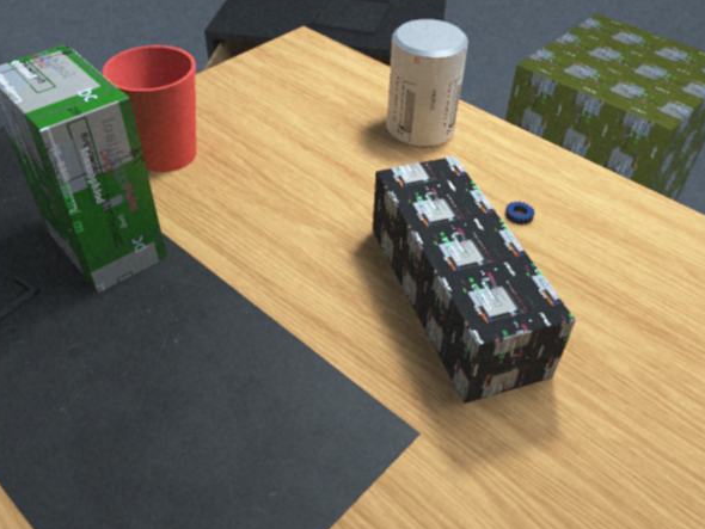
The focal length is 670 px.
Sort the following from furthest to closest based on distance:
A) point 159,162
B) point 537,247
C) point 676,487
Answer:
point 159,162
point 537,247
point 676,487

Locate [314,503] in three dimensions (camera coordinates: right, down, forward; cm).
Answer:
(-2.4, 15.3, 43.5)

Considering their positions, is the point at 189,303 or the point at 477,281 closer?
the point at 477,281

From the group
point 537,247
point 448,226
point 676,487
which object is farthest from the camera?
point 537,247

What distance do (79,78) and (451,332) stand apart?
1.072 feet

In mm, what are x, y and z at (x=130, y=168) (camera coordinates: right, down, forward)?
(-167, -72, 509)

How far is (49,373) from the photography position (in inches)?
19.68

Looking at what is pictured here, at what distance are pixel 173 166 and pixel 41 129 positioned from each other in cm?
22.7

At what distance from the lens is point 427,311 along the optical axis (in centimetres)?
52.2

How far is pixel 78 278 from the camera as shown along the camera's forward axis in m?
0.567

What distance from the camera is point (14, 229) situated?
60.7 cm

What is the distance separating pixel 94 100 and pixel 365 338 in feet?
0.865

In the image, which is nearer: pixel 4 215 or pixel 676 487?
pixel 676 487

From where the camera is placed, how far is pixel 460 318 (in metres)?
0.460

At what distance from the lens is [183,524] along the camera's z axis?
0.423 meters

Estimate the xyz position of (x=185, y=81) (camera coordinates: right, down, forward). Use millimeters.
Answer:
(-151, -166, 610)

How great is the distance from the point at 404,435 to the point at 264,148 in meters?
0.358

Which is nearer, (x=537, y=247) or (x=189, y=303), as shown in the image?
(x=189, y=303)

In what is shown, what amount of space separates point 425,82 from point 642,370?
12.93 inches

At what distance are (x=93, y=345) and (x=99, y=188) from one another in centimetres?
12.1

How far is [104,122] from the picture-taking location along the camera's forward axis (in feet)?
1.546

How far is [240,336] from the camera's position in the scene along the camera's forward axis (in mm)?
529

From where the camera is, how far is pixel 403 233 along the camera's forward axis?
21.10 inches
